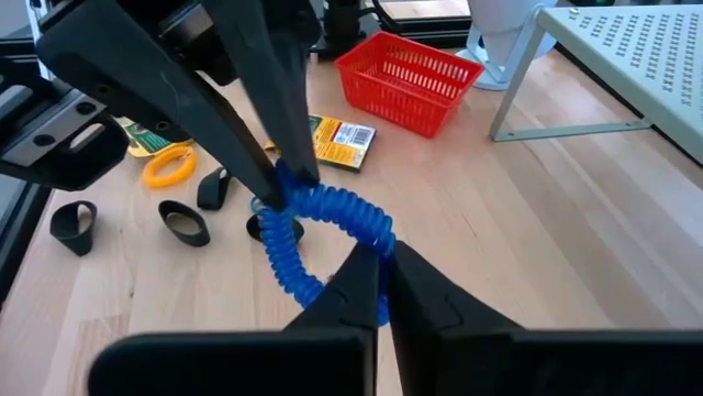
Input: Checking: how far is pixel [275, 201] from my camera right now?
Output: Measured from the camera, pixel [275, 201] is 10.0 cm away.
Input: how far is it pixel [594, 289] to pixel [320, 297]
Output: distance from pixel [594, 289] to pixel [320, 297] is roughly 32.9 cm
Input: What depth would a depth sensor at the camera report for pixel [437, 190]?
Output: The camera is separated from pixel [437, 190] by 37.5 cm.
